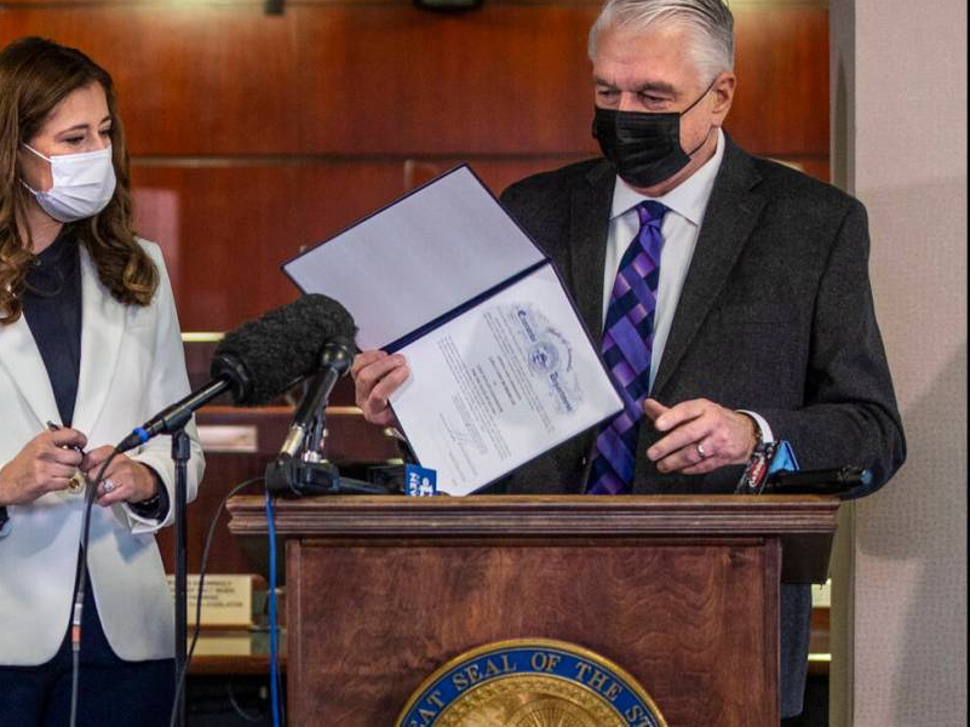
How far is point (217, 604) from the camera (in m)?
6.278
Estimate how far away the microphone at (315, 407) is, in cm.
394.1
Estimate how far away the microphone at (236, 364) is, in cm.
394.5
